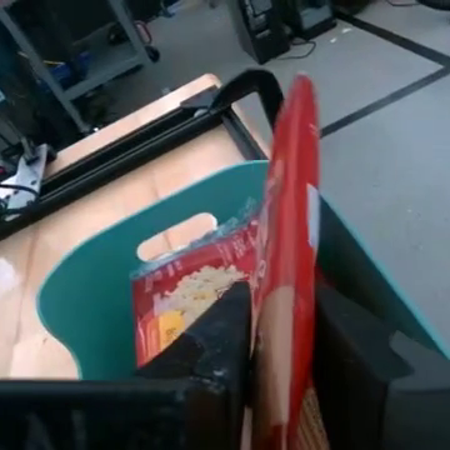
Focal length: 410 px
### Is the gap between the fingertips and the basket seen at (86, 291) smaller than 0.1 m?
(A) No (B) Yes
A

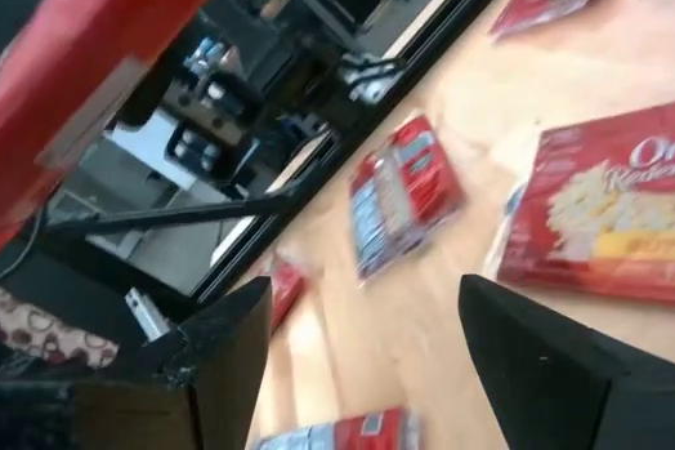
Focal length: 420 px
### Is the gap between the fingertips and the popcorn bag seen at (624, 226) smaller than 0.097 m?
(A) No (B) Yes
A

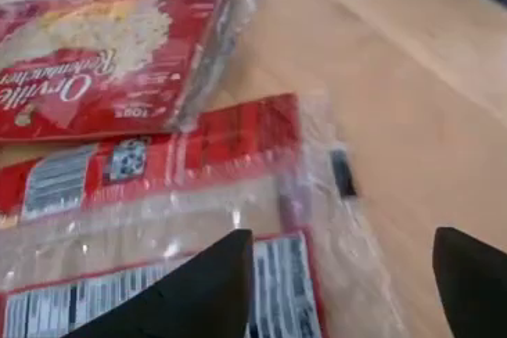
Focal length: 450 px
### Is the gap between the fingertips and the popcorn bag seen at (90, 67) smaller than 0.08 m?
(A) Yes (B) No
B

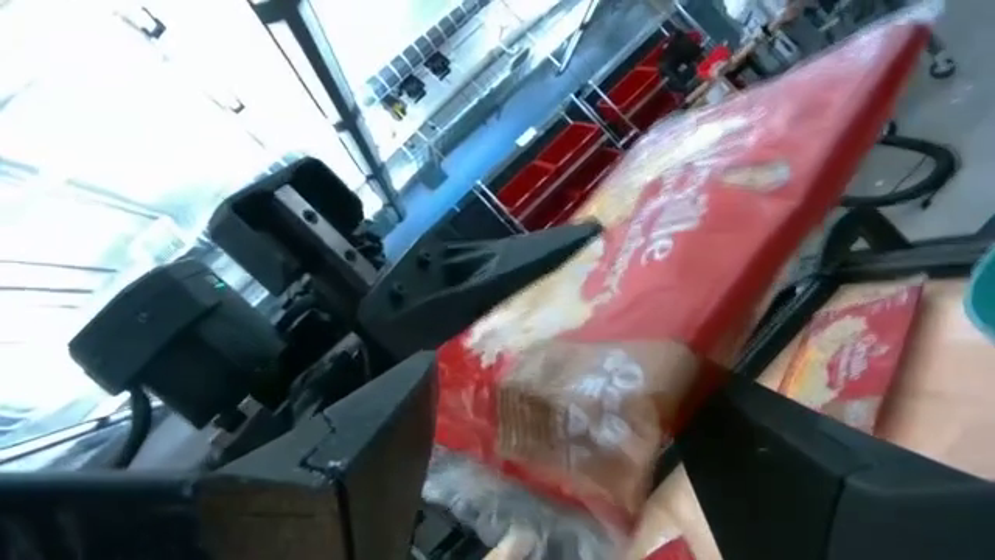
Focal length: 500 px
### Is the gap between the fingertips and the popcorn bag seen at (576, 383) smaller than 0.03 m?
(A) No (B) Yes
B

